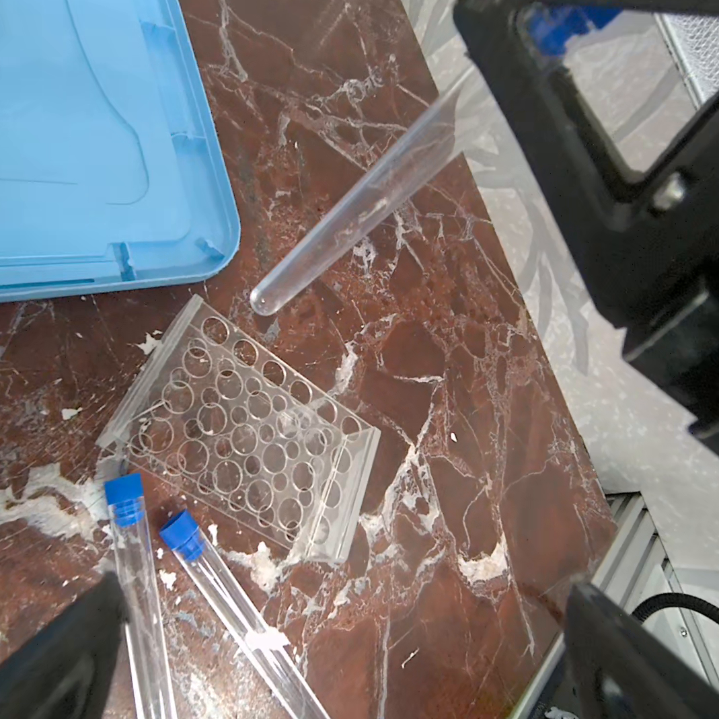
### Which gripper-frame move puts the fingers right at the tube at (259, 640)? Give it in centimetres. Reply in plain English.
The hand-frame displacement from the fingertips to the tube at (259, 640) is 4.0 centimetres left, 14.4 centimetres down and 8.7 centimetres forward.

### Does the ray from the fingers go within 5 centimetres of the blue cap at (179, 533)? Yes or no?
No.

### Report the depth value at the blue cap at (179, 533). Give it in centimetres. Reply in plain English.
From where the picture was taken, the blue cap at (179, 533) is about 21.5 centimetres away.

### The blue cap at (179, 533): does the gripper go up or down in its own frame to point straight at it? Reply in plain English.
In the gripper's own frame, the vertical direction toward the blue cap at (179, 533) is down.

